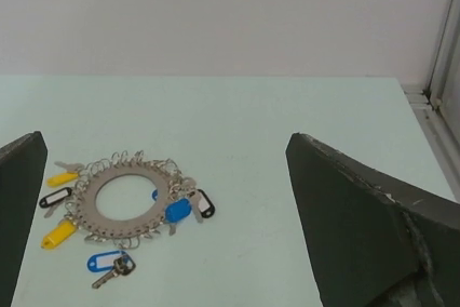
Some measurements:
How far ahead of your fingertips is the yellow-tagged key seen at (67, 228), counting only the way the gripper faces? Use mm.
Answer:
About 124 millimetres.
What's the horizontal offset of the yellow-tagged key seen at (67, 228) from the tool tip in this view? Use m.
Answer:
Left: 0.128 metres.
